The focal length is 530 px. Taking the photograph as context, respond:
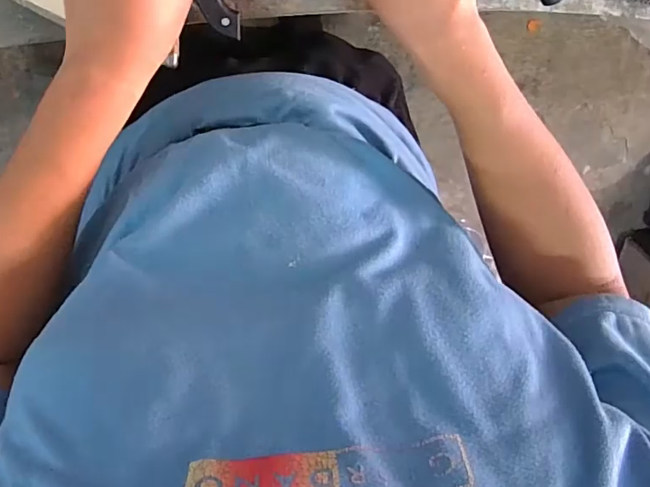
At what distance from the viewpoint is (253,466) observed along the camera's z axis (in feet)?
0.57

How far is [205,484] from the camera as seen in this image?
16.6 centimetres

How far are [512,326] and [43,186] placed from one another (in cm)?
27.0

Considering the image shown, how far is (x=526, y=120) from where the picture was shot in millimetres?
314

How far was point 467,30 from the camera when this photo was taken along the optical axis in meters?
0.30

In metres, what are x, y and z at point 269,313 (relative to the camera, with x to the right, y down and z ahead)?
(-0.025, 0.032, 0.237)

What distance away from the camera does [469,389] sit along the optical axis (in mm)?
214

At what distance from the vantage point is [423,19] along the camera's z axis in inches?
11.52

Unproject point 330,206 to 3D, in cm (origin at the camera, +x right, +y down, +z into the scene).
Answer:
(0.3, -2.0, 29.3)

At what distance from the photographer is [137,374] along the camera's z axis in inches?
8.11

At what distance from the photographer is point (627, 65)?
140.2 centimetres

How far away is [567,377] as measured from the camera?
0.23 metres

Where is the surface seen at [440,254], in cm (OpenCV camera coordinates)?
(6.5, 0.7, 29.2)
